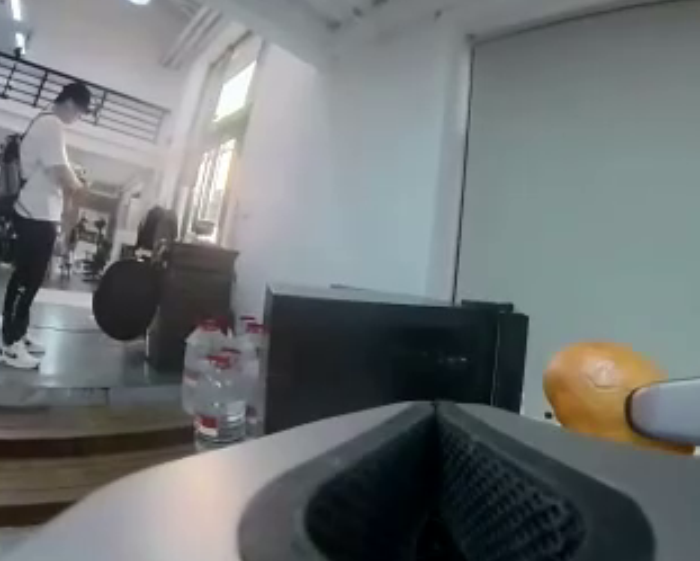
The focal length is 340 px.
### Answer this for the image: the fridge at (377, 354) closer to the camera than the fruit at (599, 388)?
no

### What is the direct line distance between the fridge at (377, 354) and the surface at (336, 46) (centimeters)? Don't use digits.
two hundred sixty-six centimetres

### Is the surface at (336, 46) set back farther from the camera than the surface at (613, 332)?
yes

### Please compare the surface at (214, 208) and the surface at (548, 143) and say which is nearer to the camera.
the surface at (548, 143)

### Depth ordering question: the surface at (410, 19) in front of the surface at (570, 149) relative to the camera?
no

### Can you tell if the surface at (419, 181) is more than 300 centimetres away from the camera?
no

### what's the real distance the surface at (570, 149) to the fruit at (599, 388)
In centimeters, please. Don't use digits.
one hundred sixty-nine centimetres

